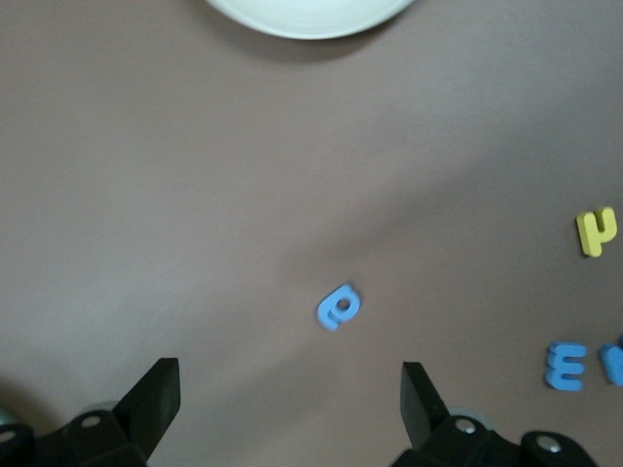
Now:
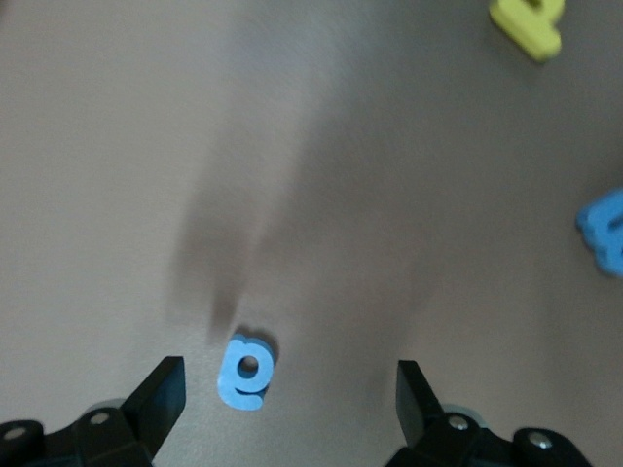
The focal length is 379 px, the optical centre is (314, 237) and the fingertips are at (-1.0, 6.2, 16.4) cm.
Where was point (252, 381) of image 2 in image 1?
[341, 315]
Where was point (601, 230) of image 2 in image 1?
[559, 357]
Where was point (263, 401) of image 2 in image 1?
[342, 328]
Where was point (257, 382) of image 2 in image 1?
[343, 316]
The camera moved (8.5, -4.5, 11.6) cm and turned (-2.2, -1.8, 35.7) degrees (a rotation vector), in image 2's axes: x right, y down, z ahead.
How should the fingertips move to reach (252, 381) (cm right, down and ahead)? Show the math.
Match in image 1: (341, 315)
Lens distortion: small
Without the rotation = (341, 315) rotated by (2.2, 1.8, -35.7) degrees = (388, 267)
Shift in x = 388 - 252 = 136 px
Pixels from centre = 388 - 314 = 74 px
Depth = (focal length × move right - pixels from centre × move ahead) / shift = (379 × 8.5 - 74 × 11.6) / 136 = (3221.5 - 858.4) / 136 = 2363.1 / 136 = 17.4 cm
Right of the camera = (x - centre x) × depth / focal length = (252 - 314) × 17.4 / 379 = -2.8 cm
Down from the camera = (y - centre y) × depth / focal length = (381 - 237) × 17.4 / 379 = 6.6 cm
Offset = (right, down, depth) - fingertips = (-2.8, 6.6, 17.4) - (-1.0, 6.2, 16.4) = (-1.8, 0.4, 1.0) cm
Is that point where the fingertips would close? maybe
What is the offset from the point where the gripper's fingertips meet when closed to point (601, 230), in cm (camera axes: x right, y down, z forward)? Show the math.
Match in image 1: (559, 357)
Lens distortion: small
Without the rotation = (559, 357) rotated by (2.2, 1.8, -35.7) degrees = (595, 173)
Shift in y = 173 - 230 = -57 px
Pixels from centre = 173 - 237 = -64 px
Depth = (focal length × move down - pixels from centre × move ahead) / shift = (379 × (-4.5) - (-64) × 11.6) / (-57) = (-1705.5 - (-742.4)) / (-57) = -963.1 / (-57) = 16.9 cm
Right of the camera = (x - centre x) × depth / focal length = (601 - 314) × 16.9 / 379 = 12.8 cm
Down from the camera = (y - centre y) × depth / focal length = (230 - 237) × 16.9 / 379 = -0.3 cm
Offset = (right, down, depth) - fingertips = (12.8, -0.3, 16.9) - (-1.0, 6.2, 16.4) = (13.8, -6.5, 0.5) cm
Is that point where the fingertips would close? no
